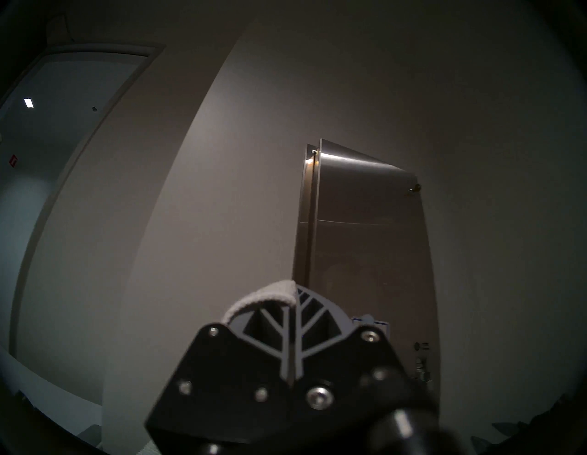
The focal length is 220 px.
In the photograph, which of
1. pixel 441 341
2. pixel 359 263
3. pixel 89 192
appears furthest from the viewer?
pixel 89 192

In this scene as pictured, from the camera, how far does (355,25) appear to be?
1.116m

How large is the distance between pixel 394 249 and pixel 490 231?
1.407 ft

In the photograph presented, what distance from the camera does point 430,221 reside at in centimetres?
64.5

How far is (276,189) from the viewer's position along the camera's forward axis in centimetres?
50.0

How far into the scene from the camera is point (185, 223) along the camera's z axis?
0.407m

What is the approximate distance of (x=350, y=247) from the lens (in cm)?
43.9

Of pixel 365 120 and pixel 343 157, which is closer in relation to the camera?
pixel 343 157

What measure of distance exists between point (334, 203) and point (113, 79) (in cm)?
198.0

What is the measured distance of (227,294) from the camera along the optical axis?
15.04 inches

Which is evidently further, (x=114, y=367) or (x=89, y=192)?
(x=89, y=192)

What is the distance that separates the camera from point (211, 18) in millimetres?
1128

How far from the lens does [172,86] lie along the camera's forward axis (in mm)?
851

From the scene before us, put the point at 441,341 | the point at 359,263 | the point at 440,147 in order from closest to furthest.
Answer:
the point at 359,263, the point at 441,341, the point at 440,147

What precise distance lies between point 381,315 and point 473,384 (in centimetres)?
41.6

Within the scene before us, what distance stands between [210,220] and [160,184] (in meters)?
0.390

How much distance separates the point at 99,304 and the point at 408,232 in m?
0.807

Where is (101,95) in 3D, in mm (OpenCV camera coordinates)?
(-1497, -1040, 1389)

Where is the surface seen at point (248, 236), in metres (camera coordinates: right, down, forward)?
(-0.087, 0.016, 0.436)

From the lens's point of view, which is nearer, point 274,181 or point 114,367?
point 114,367

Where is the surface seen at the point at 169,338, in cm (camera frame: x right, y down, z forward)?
(-19.6, 17.5, 32.7)

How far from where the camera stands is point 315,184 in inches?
18.99

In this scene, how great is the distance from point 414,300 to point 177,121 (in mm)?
954
